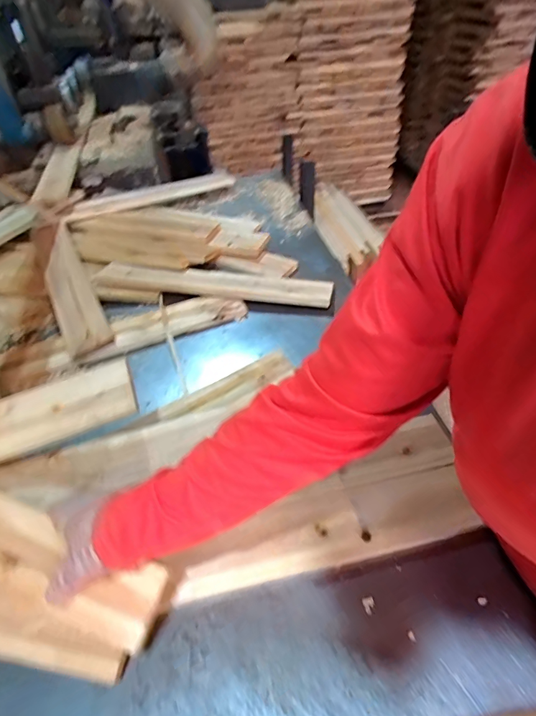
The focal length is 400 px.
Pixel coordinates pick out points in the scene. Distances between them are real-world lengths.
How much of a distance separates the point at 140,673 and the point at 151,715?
3.5 centimetres

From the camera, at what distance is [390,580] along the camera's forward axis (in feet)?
1.470

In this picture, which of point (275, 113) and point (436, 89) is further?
point (436, 89)

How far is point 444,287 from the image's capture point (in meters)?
0.227

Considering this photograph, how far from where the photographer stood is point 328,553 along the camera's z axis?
459mm

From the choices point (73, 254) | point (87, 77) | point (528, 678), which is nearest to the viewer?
point (528, 678)

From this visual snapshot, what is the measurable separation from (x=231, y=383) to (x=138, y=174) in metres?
0.919

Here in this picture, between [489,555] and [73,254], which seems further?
[73,254]

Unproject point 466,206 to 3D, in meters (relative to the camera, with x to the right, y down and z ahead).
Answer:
(0.097, -0.074, 0.198)

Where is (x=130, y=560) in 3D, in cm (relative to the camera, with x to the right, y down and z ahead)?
(-12.8, 18.8, 37.6)

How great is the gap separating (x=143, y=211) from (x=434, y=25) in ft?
6.918

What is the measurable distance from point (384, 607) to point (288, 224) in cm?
87.7

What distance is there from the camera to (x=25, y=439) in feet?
1.664

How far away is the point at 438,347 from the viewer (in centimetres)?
24.2

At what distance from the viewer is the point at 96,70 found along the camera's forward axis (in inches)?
62.09

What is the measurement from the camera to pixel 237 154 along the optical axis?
6.661 ft

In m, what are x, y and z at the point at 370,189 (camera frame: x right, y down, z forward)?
(0.562, -0.919, 2.211)

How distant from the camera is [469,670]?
389 mm

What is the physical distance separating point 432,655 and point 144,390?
51.6cm

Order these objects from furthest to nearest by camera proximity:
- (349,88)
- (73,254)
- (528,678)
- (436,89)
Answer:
1. (436,89)
2. (349,88)
3. (73,254)
4. (528,678)

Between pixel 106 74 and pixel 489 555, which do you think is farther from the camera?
pixel 106 74

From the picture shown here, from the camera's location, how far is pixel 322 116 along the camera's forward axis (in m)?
1.943

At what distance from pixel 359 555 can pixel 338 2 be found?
2076 mm
